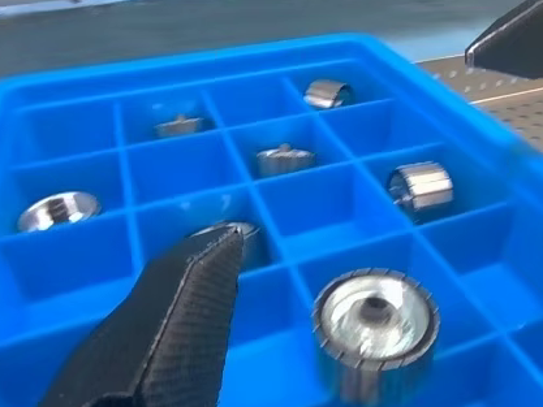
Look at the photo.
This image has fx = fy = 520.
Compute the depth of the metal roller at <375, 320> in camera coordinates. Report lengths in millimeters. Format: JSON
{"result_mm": 153}
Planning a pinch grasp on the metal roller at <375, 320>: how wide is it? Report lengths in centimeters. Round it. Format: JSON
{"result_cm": 3}
